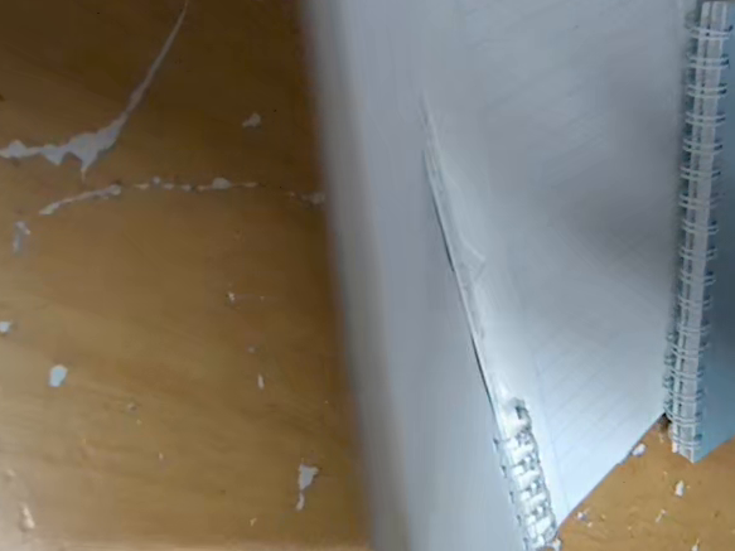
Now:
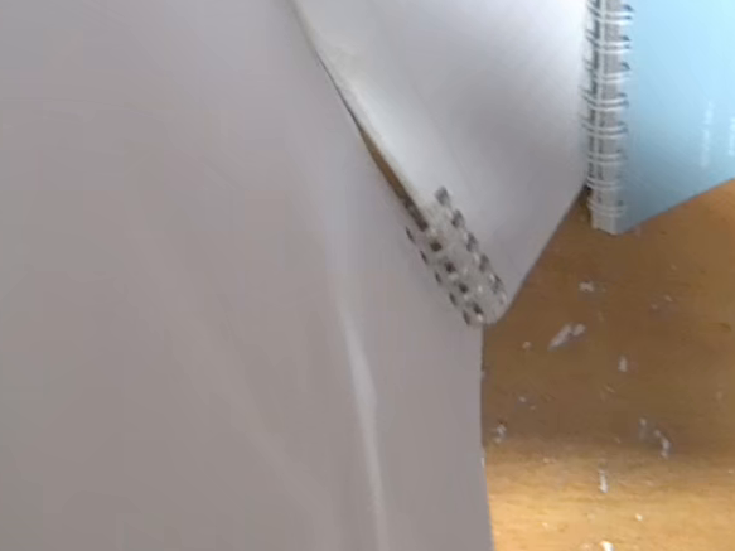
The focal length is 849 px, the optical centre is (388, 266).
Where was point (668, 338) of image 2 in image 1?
[725, 465]
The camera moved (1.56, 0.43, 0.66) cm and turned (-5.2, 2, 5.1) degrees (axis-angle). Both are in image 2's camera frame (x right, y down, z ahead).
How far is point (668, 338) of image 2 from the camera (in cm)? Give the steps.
Same point in image 1: (725, 465)
Lens distortion: small, but non-square pixels can throw off triangulation
Depth ≈ 36.7 cm
